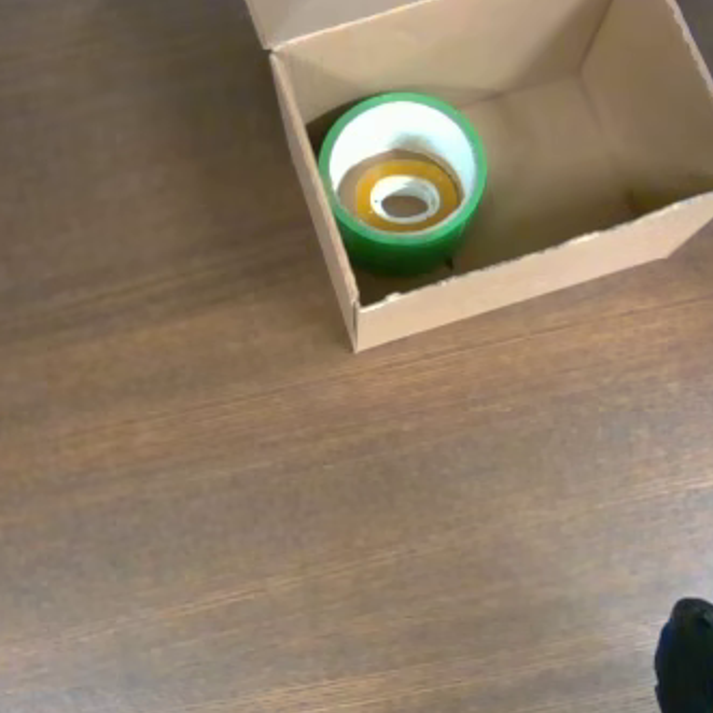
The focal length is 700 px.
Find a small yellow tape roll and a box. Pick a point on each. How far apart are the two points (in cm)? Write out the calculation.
Small yellow tape roll: pixel (388, 169), depth ≈ 41.2 cm
Box: pixel (574, 76), depth ≈ 43.8 cm
Gap in the image plane ≈ 13.7 cm
Depth gap = 43.8 − 41.2 = 2.6 cm
Straight-line distance = √(gap in the image plane² + depth gap²) = √(13.7² + 2.6²) = 13.9 cm
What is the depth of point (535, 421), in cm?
39.8
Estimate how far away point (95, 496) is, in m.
0.407
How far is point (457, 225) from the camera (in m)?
0.375
